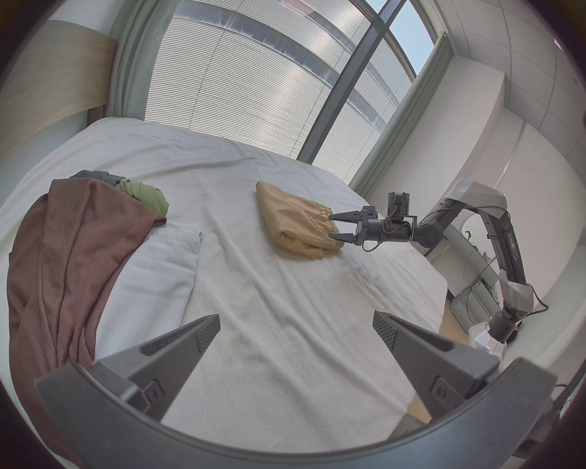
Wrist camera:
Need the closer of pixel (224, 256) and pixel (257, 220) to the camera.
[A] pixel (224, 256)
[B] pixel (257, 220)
[A]
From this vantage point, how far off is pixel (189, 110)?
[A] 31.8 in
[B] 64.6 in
[A]
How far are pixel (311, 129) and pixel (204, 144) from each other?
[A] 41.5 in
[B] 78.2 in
[A]
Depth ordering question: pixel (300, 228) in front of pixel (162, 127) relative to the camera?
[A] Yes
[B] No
[A]
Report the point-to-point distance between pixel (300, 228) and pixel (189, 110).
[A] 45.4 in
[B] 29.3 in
[A]
